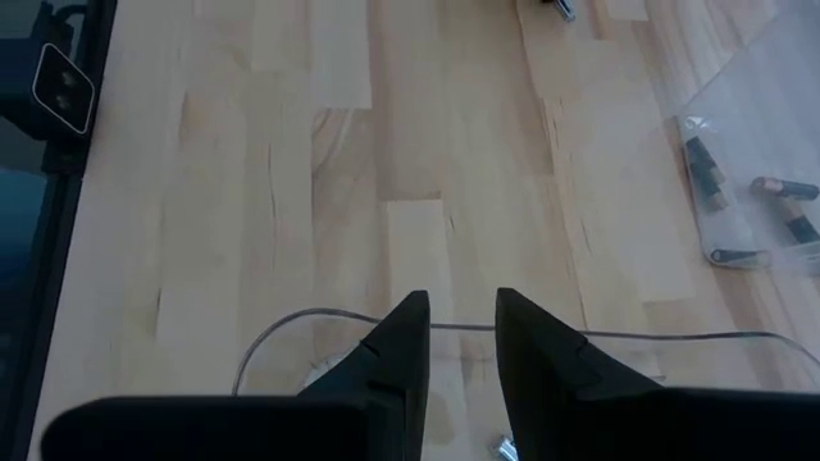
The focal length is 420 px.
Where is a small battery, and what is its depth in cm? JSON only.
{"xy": [698, 154], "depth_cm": 34.2}
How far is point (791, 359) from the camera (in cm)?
29.5
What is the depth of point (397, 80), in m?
0.33
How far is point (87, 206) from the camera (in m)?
0.26
